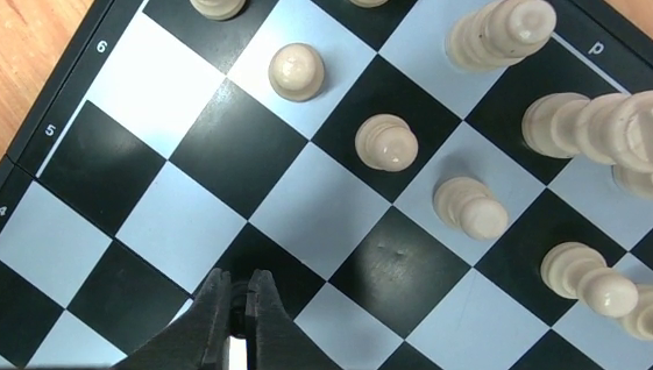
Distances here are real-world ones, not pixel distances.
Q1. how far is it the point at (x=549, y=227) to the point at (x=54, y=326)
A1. Approx. 16.4 centimeters

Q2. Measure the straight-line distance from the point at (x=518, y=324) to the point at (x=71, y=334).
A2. Approx. 14.7 centimeters

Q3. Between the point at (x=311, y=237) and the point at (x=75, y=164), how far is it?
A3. Approx. 7.9 centimeters

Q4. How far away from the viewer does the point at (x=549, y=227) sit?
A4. Approx. 15.6 centimeters

